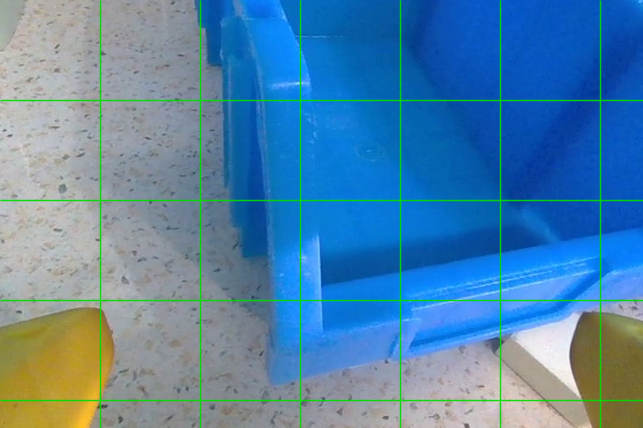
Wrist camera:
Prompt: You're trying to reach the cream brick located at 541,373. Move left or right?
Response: right

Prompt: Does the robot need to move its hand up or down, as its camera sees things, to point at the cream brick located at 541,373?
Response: down

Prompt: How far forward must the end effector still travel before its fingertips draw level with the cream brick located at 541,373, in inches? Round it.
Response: about 2 inches

